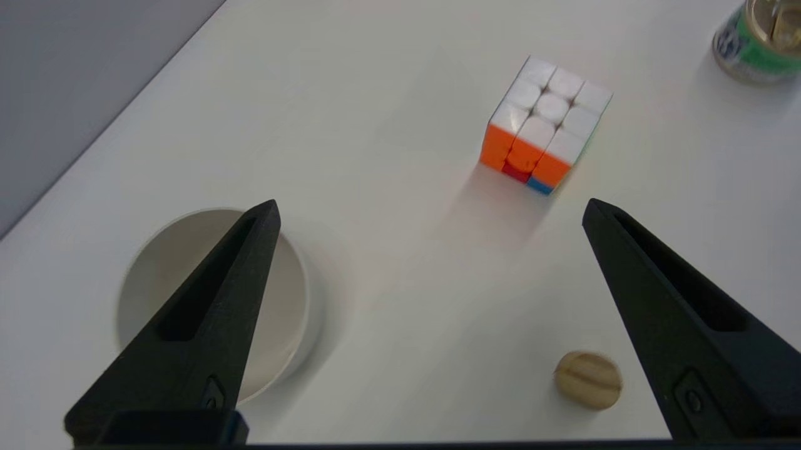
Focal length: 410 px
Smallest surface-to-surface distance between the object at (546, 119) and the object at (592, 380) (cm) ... 10 cm
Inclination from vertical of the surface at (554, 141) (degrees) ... 89°
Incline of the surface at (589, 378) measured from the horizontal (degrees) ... 17°
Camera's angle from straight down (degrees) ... 16°
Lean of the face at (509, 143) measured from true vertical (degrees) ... 2°
